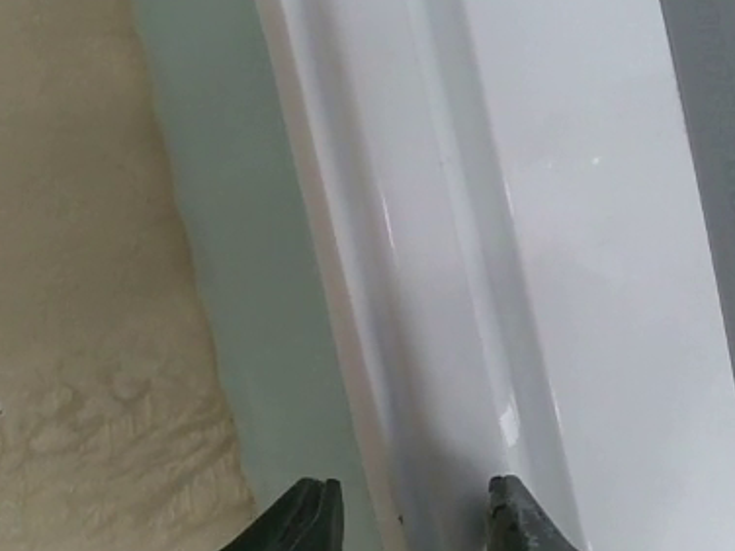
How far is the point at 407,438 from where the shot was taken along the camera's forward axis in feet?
0.478

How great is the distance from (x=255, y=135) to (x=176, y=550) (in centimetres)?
13.9

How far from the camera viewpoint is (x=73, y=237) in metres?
0.271

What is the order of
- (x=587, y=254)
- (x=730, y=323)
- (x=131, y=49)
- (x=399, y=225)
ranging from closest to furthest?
(x=399, y=225) < (x=587, y=254) < (x=730, y=323) < (x=131, y=49)

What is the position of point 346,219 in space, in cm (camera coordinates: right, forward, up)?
(-0.3, 14.7, 0.9)

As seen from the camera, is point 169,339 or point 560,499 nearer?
point 560,499

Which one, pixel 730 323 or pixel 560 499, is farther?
pixel 730 323

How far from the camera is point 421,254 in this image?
14.8 centimetres

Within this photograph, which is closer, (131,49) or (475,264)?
(475,264)

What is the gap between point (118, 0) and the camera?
29.0cm

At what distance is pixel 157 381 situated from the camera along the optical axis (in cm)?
27.7

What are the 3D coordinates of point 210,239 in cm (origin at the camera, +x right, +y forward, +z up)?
(-4.8, 26.7, 1.0)

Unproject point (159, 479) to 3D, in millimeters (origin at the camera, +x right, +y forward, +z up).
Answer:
(-66, 272, -66)

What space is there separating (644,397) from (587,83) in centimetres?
6.7

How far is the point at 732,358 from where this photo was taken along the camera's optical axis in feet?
0.626

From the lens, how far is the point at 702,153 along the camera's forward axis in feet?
0.634

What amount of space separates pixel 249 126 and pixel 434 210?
0.084 meters

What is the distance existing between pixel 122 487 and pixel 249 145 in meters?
0.118

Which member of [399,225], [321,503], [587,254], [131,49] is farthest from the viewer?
[131,49]

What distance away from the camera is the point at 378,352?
14.6 centimetres

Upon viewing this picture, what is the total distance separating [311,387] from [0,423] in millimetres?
102

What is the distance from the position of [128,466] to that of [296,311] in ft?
0.313

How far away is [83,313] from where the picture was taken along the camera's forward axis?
0.269m
